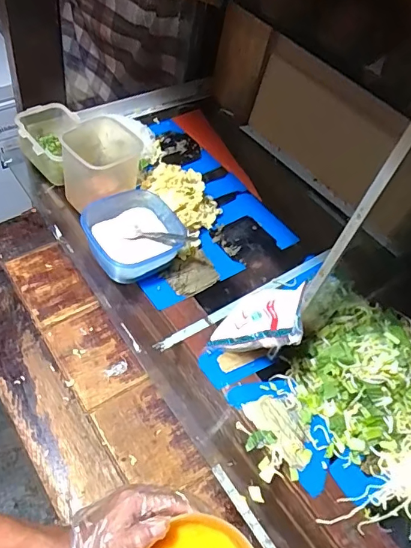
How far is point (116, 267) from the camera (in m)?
0.595
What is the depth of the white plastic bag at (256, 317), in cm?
50.7
